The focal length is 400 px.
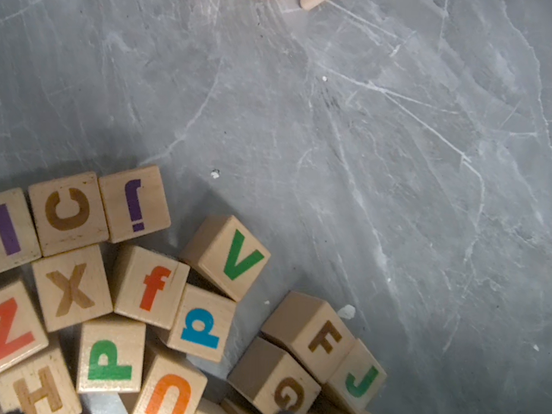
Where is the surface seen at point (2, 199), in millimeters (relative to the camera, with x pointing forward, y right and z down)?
(137, -109, -3)

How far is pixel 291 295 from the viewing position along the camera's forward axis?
0.808 ft

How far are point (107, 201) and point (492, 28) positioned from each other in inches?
12.32

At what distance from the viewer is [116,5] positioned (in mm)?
192

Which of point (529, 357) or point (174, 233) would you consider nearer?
point (174, 233)

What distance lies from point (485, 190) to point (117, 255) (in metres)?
0.27

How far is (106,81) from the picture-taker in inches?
7.44

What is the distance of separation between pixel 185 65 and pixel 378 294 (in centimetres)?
18.3

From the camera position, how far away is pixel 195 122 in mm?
217

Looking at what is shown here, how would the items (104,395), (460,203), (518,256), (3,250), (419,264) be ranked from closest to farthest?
(3,250) → (104,395) → (419,264) → (460,203) → (518,256)

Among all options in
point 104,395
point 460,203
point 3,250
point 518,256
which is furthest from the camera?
point 518,256

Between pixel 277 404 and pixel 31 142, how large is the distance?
0.17m

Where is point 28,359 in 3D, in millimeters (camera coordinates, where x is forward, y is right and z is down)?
(145, -101, 60)

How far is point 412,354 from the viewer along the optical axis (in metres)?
0.30

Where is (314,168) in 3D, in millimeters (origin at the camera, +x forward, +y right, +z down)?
(261, 20, -22)

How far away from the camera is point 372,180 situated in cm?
28.6

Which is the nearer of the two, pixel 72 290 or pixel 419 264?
pixel 72 290

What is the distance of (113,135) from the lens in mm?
191

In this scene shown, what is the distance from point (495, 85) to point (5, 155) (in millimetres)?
340

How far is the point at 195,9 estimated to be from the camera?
21.8cm

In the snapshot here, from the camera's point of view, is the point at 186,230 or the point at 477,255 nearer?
the point at 186,230

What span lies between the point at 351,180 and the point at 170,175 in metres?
0.12

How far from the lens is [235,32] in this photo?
0.23 m
